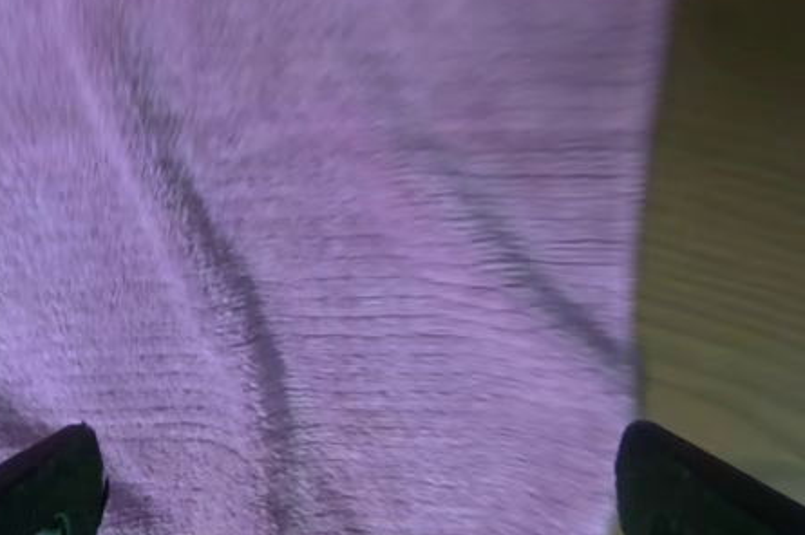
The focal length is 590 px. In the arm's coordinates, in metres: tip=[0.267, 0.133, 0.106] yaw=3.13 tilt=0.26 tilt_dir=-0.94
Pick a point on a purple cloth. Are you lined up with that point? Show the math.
Purple cloth: at (241, 158)
Spot straight below the gripper: (406, 281)
Offset right in the image ≈ -0.060 m
Offset up in the image ≈ 0.043 m
Image right, in the arm's axes = (cos(yaw), sin(yaw)) = (cos(3.13), sin(3.13)) = (-1.000, 0.012)
Image up, in the arm's axes = (-sin(yaw), cos(yaw)) = (-0.012, -1.000)
Move = offset right × image right + offset up × image up = -0.060 × (-1.000, 0.012) + 0.043 × (-0.012, -1.000) = (0.059, -0.044) m
Goal = tip + move = (0.267, 0.133) + (0.059, -0.044) = (0.326, 0.089) m
Distance to move = √(0.059² + (-0.044)²) = 0.074 m
Lined up (within 0.02 m)? 0.074 ≥ 0.02, so no
